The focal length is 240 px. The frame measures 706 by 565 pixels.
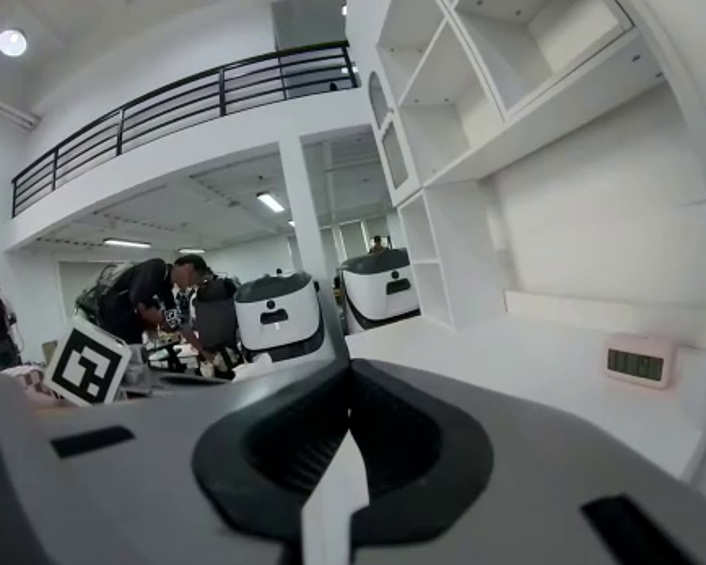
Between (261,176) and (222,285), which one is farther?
(261,176)

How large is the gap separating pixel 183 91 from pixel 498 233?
3503 millimetres

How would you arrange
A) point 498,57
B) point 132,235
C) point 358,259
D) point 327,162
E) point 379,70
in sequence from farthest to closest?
point 132,235 > point 327,162 > point 358,259 > point 379,70 > point 498,57

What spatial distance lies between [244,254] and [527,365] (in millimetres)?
4848

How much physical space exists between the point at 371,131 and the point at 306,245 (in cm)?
138.3

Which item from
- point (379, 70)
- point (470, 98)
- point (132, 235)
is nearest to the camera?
point (470, 98)

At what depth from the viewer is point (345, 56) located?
2.07 m

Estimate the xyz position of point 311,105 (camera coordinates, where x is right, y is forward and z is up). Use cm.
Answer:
(-41.3, 197.6, 170.9)

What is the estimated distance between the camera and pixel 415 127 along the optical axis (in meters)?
0.73

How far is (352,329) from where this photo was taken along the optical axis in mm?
1676

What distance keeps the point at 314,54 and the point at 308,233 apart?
7.219ft

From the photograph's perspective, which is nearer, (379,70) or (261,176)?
(379,70)

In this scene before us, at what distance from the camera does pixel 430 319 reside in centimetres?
99.3

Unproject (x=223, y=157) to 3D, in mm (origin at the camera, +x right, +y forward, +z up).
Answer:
(-1296, 2047, 1203)

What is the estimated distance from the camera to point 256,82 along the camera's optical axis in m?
2.07

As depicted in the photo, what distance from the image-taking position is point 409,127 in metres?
0.73

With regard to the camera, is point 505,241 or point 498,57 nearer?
point 498,57

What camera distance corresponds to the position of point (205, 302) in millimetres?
1907

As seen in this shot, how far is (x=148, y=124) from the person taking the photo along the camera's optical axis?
2038 millimetres

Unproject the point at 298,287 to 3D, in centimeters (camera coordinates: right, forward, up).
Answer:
(-33.5, 149.5, -3.3)

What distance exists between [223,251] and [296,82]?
137.07 inches

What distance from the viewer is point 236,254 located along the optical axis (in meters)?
4.55

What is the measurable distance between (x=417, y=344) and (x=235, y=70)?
3.32 m
